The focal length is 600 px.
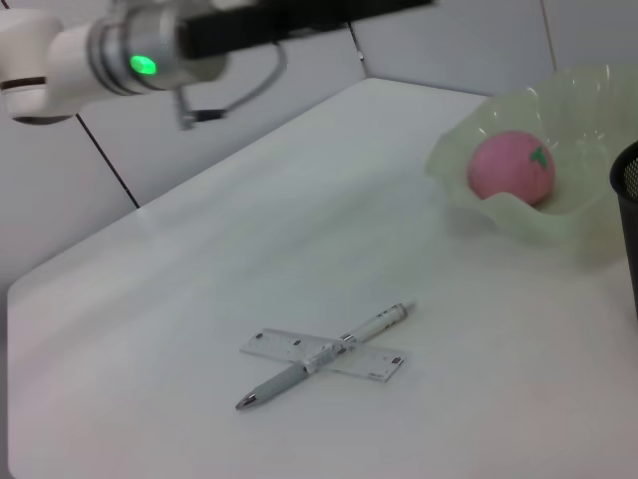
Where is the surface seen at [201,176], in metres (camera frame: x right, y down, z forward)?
(-0.178, -0.093, 0.868)

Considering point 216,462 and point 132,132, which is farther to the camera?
point 132,132

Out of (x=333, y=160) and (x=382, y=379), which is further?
(x=333, y=160)

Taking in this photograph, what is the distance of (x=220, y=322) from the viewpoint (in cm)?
53.6

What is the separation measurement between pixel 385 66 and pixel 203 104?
0.890 feet

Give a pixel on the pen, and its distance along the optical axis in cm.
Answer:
(374,323), 44.1 cm

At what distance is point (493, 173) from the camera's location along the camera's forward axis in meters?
0.474

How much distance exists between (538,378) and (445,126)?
39.7cm

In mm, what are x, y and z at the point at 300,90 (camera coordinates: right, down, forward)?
(-38, -229, 916)

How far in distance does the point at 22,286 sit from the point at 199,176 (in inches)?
10.71

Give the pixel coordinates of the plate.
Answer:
(558, 214)

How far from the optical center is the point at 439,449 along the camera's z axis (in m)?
0.343

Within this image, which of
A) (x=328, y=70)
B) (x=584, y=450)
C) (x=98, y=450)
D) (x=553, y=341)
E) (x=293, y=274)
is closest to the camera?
(x=584, y=450)

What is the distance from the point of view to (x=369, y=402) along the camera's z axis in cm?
39.2

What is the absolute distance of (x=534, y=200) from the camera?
1.578ft

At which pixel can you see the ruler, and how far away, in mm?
(270, 345), 480 mm

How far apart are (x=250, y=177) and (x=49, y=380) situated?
1.150ft

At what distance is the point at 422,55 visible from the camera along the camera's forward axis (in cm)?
79.4

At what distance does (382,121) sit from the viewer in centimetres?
78.0

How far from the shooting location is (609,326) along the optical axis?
0.369 meters
